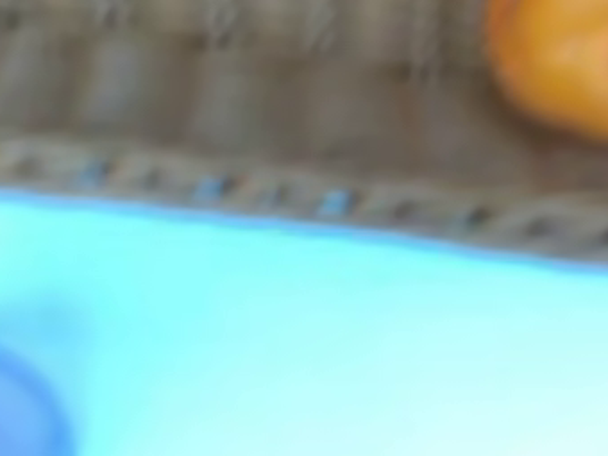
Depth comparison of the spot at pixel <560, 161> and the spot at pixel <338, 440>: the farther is the spot at pixel <338, 440>.
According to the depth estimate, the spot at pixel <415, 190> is 0.201 m from the camera.
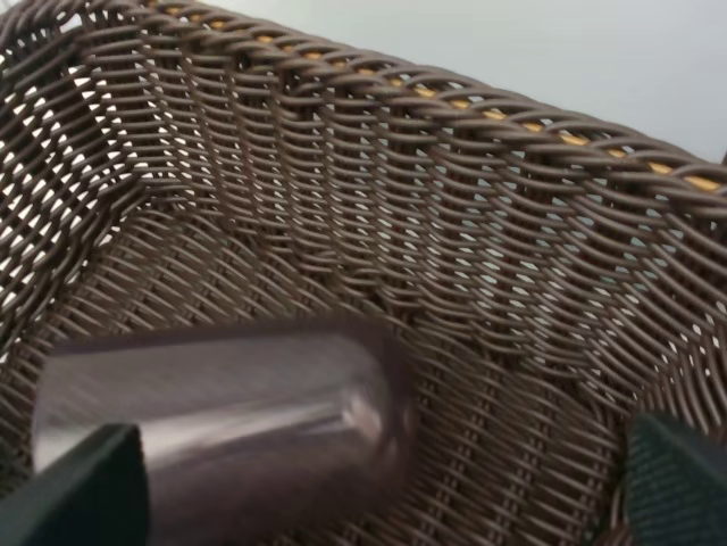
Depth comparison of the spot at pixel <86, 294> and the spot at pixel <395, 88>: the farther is the spot at pixel <86, 294>.
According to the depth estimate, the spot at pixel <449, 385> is 0.266 m from the camera.
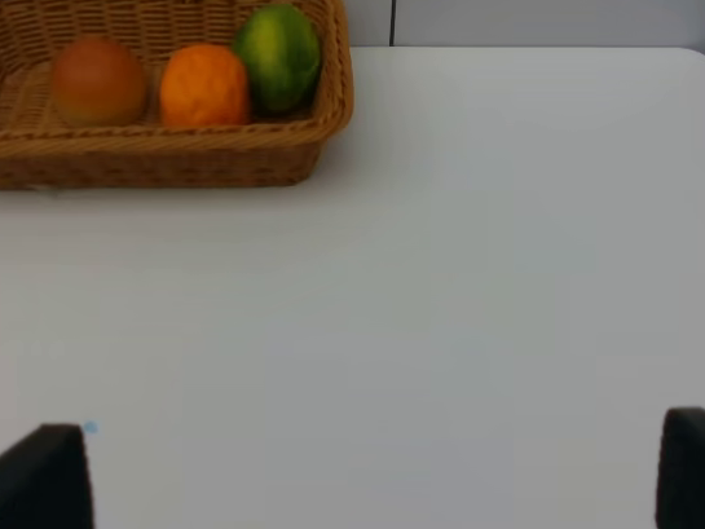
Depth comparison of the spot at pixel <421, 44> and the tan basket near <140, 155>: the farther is the spot at pixel <421, 44>.
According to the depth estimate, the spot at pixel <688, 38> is 0.651 m from the camera.
